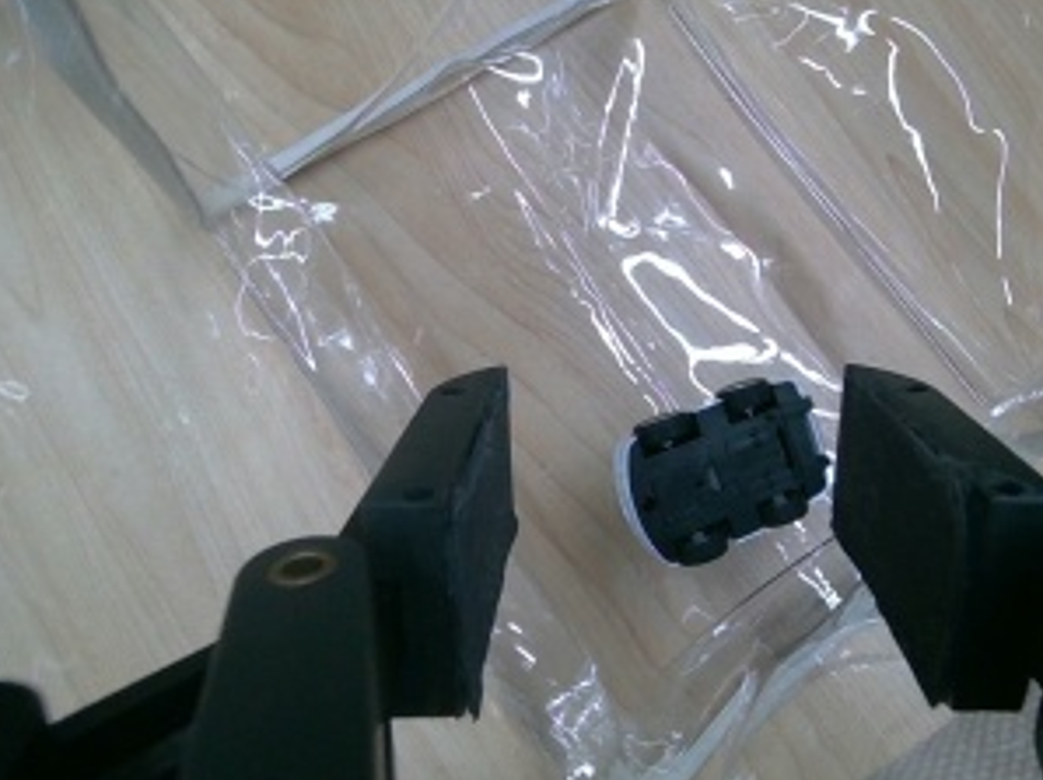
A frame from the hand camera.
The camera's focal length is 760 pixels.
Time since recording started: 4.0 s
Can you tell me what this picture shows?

A small toy car lies upside down on a clear plastic bag over a wood-grain surface, between the two black jaws of a gripper.

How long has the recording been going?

4.0 seconds

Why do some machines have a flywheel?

A flywheel stores rotational energy and helps keep the machine's speed steady.

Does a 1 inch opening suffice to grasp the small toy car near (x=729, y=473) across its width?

No

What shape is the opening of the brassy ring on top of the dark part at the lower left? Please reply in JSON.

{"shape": "round"}

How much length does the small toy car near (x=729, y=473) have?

Somewhere around 2 inches.

